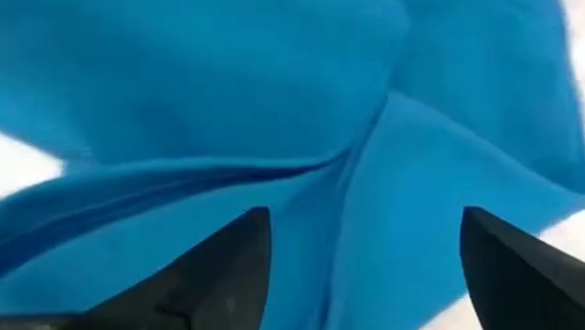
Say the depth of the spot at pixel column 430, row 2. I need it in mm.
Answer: 159
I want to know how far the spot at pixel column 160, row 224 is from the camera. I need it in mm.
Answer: 156
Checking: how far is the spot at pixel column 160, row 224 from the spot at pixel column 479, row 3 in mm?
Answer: 140
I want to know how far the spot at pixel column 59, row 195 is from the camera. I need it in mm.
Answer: 151
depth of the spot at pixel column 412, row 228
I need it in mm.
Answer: 157
